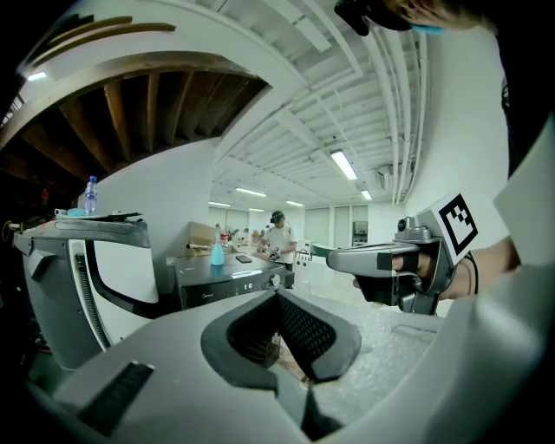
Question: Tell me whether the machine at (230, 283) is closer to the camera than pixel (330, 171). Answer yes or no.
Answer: yes

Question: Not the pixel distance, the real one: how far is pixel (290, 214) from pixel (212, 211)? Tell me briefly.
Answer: Looks like 3.59 metres.

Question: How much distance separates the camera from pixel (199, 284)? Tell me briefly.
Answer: It's 0.47 metres away.

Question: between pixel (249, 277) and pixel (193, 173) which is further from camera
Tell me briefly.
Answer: Pixel (193, 173) lies farther out.

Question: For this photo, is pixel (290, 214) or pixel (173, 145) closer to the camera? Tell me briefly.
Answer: Pixel (173, 145) is closest.

